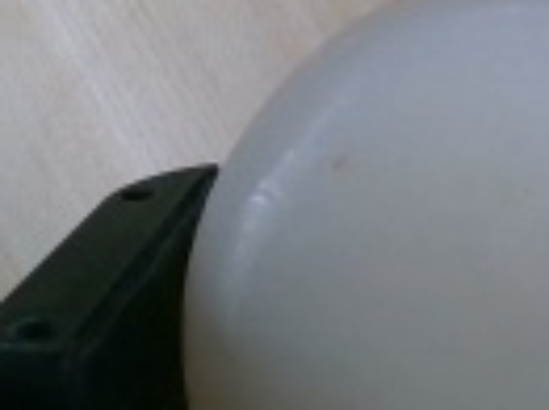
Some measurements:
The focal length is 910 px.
- viewer distance to point 10,39: 0.205 meters.
- viewer distance to point 488,14: 0.071 meters.
- viewer distance to point 123,324: 0.075 meters.
- viewer distance to point 157,361: 0.082 meters.
